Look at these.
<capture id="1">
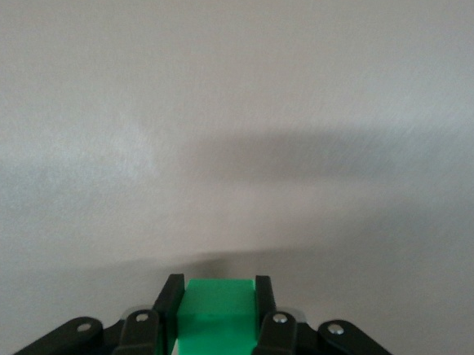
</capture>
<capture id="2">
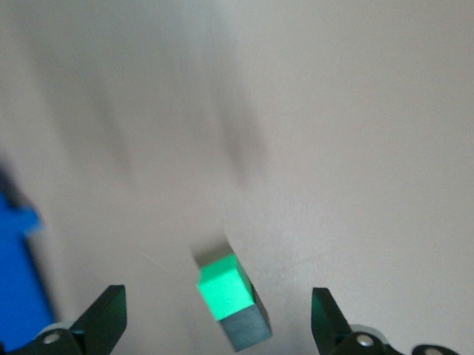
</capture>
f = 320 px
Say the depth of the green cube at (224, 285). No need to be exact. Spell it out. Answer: Twenty-five centimetres
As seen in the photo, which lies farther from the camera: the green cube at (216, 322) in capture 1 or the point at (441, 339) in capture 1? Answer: The point at (441, 339) in capture 1
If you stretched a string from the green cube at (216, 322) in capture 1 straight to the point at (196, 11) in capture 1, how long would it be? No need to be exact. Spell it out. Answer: Seventeen centimetres
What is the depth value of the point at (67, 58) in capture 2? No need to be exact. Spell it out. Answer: Twenty-six centimetres
